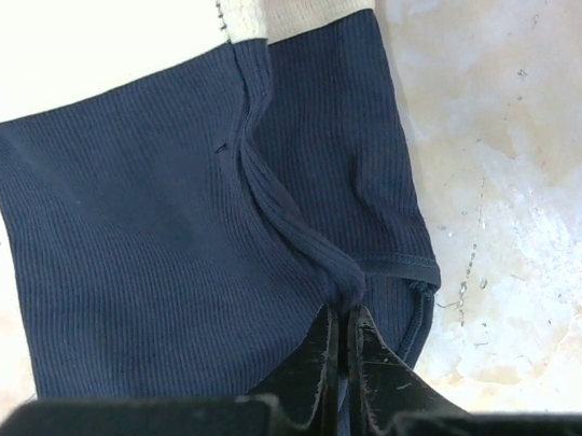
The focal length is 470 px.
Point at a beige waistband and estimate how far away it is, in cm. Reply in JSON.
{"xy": [22, 56], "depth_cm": 16.4}
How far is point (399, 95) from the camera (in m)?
0.17
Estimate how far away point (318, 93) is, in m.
0.17
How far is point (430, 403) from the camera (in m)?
0.08
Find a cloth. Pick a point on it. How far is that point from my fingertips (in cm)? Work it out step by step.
Where the fingertips would meet: pixel (345, 319), depth ≈ 14.9 cm
Cloth: pixel (193, 156), depth ≈ 16.6 cm
Forward = object depth − fingertip depth = 16.6 − 14.9 = 1.7 cm
Right of the fingertips ≈ -5.4 cm
Down from the fingertips ≈ -5.6 cm
Total distance = √(forward² + right² + down²) = √(1.7² + (-5.4)² + (-5.6)²) = 8.0 cm
